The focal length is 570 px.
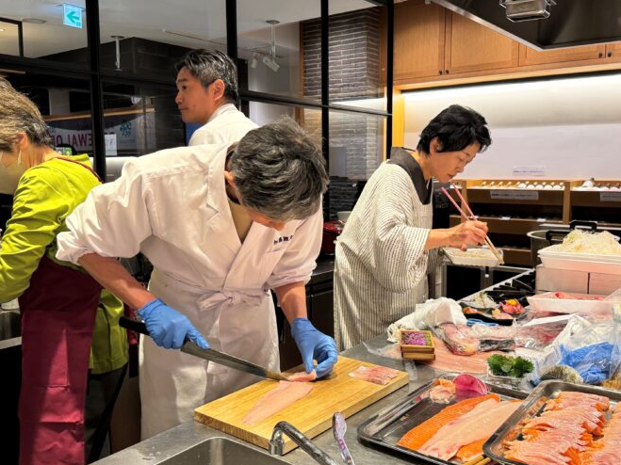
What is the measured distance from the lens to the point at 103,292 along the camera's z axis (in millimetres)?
2079

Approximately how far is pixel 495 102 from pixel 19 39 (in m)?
3.98

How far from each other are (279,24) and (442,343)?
3875mm

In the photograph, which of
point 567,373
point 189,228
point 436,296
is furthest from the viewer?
point 436,296

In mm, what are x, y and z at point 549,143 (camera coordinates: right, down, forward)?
(2124, -790, 4995)

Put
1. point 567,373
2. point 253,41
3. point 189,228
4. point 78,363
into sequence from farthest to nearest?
point 253,41
point 78,363
point 189,228
point 567,373

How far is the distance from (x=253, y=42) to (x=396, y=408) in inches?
154

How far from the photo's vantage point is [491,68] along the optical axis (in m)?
4.91

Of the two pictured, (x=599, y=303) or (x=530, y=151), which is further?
(x=530, y=151)

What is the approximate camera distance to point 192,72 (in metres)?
2.69

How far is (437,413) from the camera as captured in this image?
1.25 meters

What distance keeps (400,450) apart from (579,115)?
14.9 ft

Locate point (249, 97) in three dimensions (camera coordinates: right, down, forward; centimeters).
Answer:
(-43, -96, 411)

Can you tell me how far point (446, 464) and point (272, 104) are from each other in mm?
3696

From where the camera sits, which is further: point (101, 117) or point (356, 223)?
point (101, 117)

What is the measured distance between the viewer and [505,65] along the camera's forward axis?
4.83 meters

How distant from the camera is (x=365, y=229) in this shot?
2318mm

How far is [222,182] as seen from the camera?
1.54 meters

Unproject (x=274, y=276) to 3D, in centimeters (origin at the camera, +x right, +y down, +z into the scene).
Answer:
(-11, 14, 183)

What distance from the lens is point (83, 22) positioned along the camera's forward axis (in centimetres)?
315

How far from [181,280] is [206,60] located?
1.35 meters

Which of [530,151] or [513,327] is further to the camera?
[530,151]

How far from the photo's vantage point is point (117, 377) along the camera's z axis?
86.7 inches
